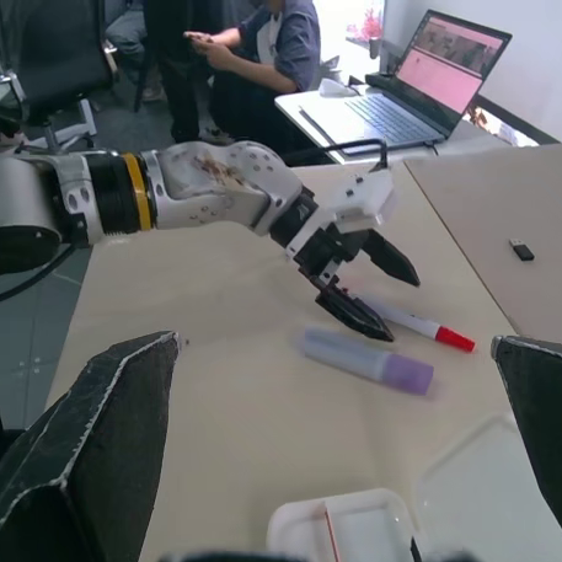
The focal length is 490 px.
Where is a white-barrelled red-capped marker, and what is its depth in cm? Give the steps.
Location: (423, 326)
Opposite edges: (361, 299), (473, 347)
Span in the image = √((473 - 361)² + (347 - 299)²) = 122 px
Real span ≈ 10.4 cm
Distance = focal length · real span / span in the image = 490 · 10.4 / 122 = 41.8 cm
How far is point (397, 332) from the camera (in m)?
0.421
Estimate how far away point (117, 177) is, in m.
0.348
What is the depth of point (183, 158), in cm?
37.3
